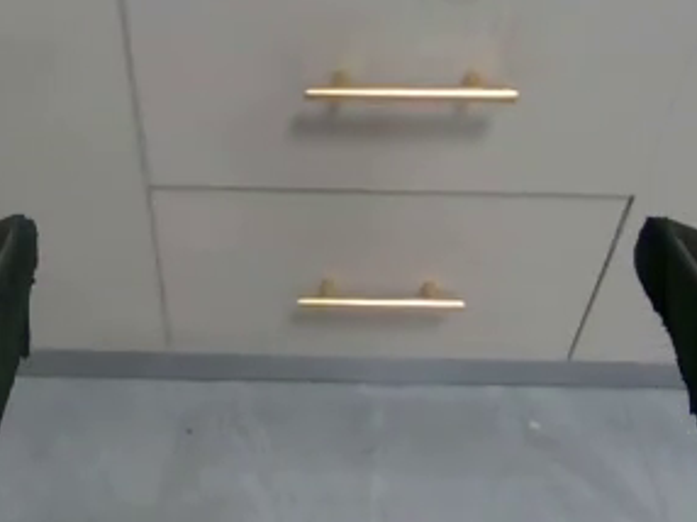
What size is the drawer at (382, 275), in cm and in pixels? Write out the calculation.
Real size ≈ 40.4 cm
Opposite edges: (165, 271), (596, 279)
Size in the image = √((596 − 165)² + (279 − 271)²) = 431 px
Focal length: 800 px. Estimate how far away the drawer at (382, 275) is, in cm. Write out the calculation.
Distance = focal length × real size / size in the image = 800 × 40.4 / 431 = 75.0 cm
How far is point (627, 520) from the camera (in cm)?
78.6
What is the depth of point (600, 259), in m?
0.732
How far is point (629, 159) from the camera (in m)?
0.654
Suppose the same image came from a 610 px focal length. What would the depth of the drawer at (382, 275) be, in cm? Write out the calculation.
Distance = focal length × real size / size in the image = 610 × 40.4 / 431 = 57.2 cm
